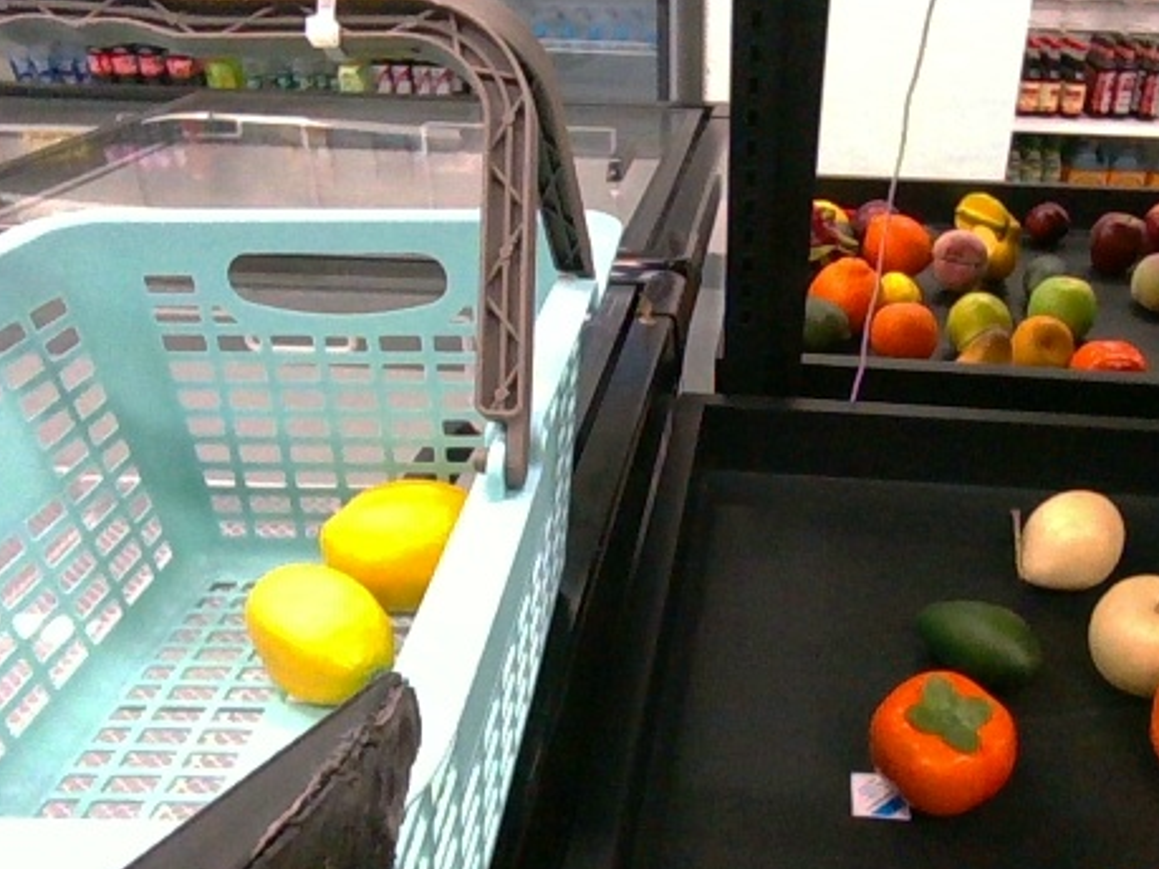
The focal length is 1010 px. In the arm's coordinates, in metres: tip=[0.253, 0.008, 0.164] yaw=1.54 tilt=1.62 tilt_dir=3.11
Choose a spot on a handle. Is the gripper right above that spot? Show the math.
Handle: at (501, 213)
Where the gripper would land: below the image
Gap right in the image ≈ -0.068 m
Gap up in the image ≈ 0.184 m
Image right, in the arm's axes = (cos(yaw), sin(yaw)) = (cos(1.54), sin(1.54)) = (0.031, 1.000)
Image up, in the arm's axes = (-sin(yaw), cos(yaw)) = (-1.000, 0.031)
Move = gap right * image right + gap up * image up = -0.068 * (0.031, 1.000) + 0.184 * (-1.000, 0.031) = (-0.186, -0.062) m
Goal = tip + move = (0.253, 0.008) + (-0.186, -0.062) = (0.067, -0.054) m
Distance to move = sqrt((-0.186)^2 + (-0.062)^2) = 0.196 m
Lined up (within 0.02 m)? 0.196 >= 0.02, so no
